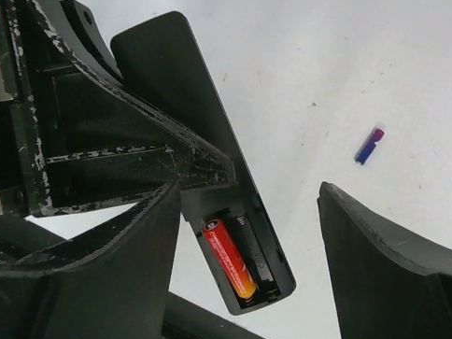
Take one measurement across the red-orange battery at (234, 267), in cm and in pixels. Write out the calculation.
Real size ≈ 4.3 cm
Endpoints: (209, 221), (250, 297)
Size in pixels = sqrt((250 - 209)^2 + (297 - 221)^2) = 86 px
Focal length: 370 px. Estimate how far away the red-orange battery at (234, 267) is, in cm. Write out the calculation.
Distance = focal length * real size / size in pixels = 370 * 4.3 / 86 = 18.5 cm
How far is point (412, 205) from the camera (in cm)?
38.6
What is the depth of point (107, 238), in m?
0.090
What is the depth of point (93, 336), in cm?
7.0
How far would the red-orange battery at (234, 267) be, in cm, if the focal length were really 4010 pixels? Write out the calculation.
Distance = focal length * real size / size in pixels = 4010 * 4.3 / 86 = 200.5 cm
